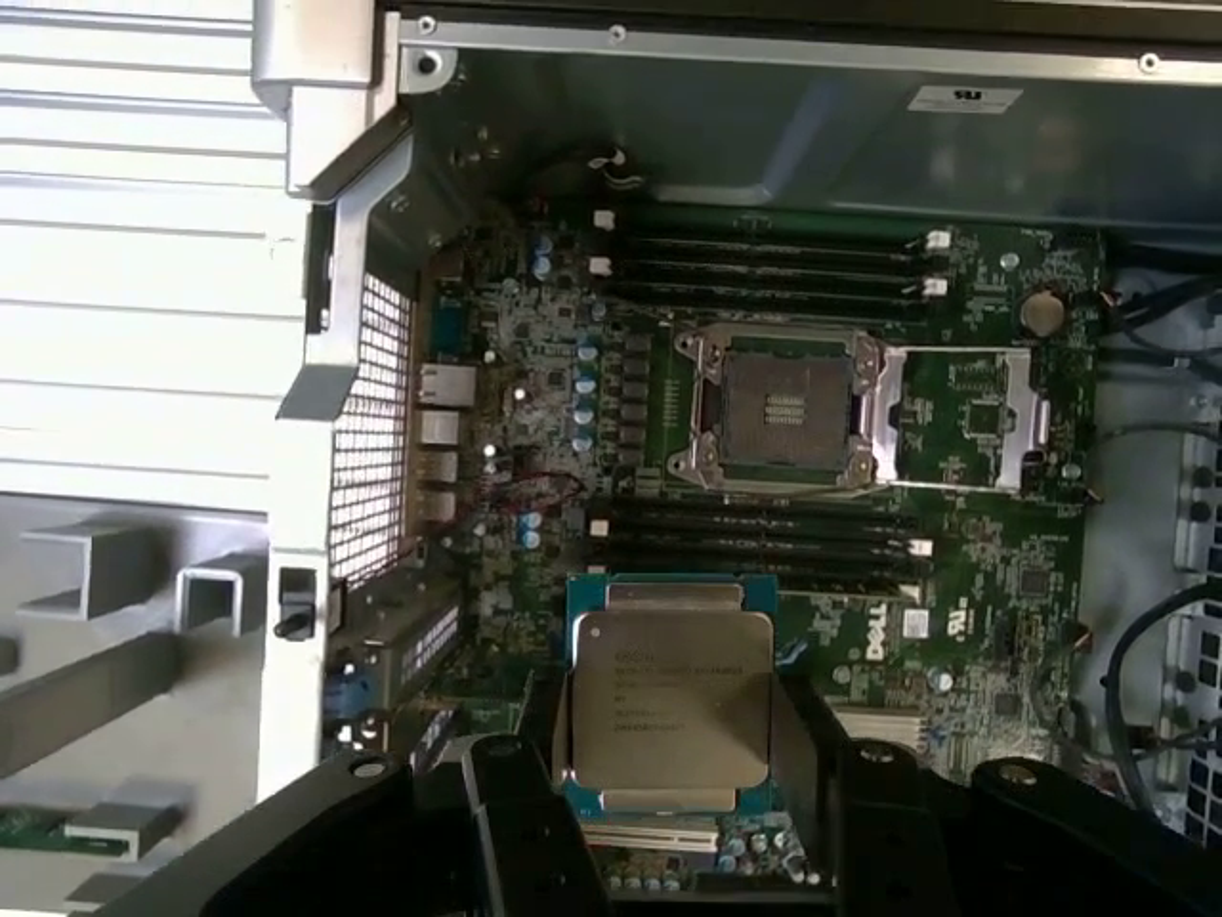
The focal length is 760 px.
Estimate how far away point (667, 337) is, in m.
0.346
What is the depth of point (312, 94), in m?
0.198
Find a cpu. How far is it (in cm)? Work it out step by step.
Position in the image: (674, 698)
Edges: (660, 810), (666, 575)
Apparent size = √((666 − 660)² + (810 − 575)²) = 235 px
Real size ≈ 5.0 cm
Distance = focal length × real size ÷ apparent size = 760 × 5.0 ÷ 235 = 16.2 cm
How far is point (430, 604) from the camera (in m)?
0.302
